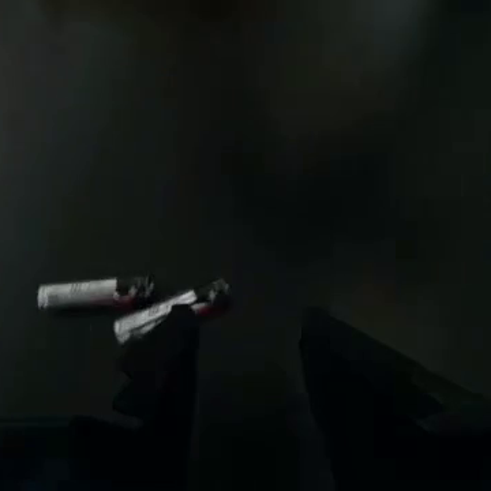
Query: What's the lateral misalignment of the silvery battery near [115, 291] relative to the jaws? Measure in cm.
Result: 4.3 centimeters to the left.
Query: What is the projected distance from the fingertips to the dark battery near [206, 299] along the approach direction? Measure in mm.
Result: Around 56 millimeters forward.
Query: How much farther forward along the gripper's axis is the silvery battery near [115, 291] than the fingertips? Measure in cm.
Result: 5.6 centimeters in the pointing direction.
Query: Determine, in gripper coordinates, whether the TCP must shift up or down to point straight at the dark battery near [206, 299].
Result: It's down.
